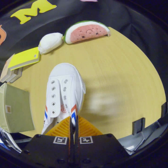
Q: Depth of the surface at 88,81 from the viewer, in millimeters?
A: ~302 mm
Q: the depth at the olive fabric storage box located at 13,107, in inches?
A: ~8 in
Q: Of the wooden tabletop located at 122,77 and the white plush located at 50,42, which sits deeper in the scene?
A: the white plush
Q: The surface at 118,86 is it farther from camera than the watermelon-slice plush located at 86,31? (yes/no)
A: no
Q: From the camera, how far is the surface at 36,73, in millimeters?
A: ~399 mm
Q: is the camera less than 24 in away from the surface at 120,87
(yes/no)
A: yes
